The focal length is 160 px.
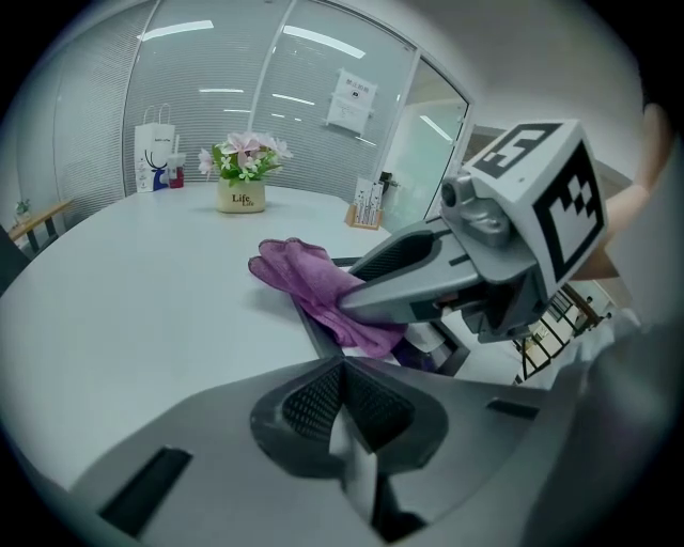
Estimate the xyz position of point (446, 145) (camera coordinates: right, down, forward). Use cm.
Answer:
(124.8, -155.7, 142.7)

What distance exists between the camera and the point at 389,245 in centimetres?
14.1

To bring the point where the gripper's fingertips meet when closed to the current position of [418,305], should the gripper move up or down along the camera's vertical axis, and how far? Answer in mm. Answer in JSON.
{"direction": "up", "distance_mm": 35}

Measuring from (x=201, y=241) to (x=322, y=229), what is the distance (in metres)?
0.245

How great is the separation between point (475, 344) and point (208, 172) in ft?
1.845

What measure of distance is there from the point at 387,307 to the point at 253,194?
1.287ft

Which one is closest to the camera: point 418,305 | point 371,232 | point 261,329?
point 418,305

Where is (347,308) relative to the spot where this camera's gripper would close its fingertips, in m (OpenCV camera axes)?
(-0.004, -0.027, 0.015)

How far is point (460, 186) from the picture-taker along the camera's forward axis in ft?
0.279

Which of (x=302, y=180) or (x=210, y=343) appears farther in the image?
(x=302, y=180)

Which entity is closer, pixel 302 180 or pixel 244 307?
pixel 244 307

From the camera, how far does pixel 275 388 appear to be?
0.059m

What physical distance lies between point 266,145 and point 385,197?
251.5 centimetres

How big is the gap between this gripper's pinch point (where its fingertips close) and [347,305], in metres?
0.033

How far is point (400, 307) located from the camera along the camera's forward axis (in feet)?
0.331

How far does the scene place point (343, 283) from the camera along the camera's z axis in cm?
13.2

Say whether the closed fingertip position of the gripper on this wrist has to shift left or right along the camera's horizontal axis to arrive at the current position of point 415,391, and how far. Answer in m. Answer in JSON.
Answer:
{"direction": "right", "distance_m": 0.023}

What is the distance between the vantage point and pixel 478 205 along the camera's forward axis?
79 mm

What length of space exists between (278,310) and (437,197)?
85.09 inches

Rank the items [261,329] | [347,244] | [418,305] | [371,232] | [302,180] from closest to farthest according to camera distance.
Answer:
[418,305] → [261,329] → [347,244] → [371,232] → [302,180]

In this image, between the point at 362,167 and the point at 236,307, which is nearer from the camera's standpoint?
the point at 236,307

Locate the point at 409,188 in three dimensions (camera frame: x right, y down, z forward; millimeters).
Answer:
(947, -1216, 2009)

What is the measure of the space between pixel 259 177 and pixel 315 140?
1.053 m

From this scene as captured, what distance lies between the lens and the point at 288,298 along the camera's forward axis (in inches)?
6.42

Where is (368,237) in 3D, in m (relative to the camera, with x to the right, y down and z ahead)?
(0.066, -0.096, 0.405)

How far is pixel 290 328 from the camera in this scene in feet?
0.441

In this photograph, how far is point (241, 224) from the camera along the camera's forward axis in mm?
282
